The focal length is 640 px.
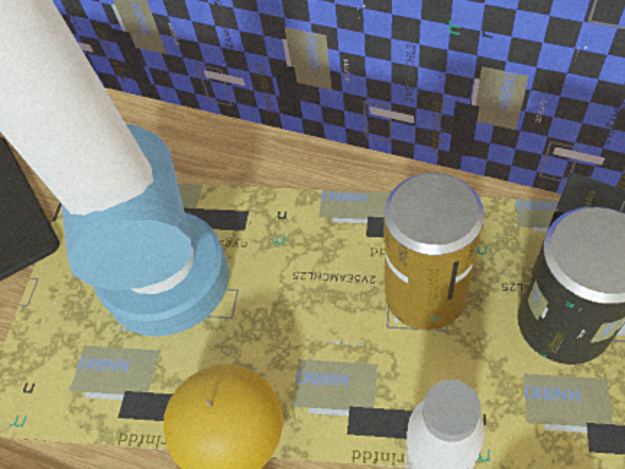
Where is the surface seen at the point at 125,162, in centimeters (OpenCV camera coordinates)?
(-11.4, -4.3, 40.5)

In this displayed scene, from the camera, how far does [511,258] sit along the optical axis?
20.90 inches

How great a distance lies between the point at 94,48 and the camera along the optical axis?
3.689 ft

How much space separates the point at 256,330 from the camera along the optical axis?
1.701ft

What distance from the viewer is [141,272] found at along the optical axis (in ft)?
1.50

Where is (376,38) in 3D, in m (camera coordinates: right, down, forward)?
(0.088, -0.262, 0.874)

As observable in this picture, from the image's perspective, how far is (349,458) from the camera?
45.3cm

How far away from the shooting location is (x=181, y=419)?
0.41 metres

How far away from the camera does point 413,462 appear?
0.38 metres

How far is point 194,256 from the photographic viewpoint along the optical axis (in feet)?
1.71

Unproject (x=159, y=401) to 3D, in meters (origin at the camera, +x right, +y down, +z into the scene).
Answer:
(-0.116, 0.128, 0.494)

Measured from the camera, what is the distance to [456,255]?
0.41 metres
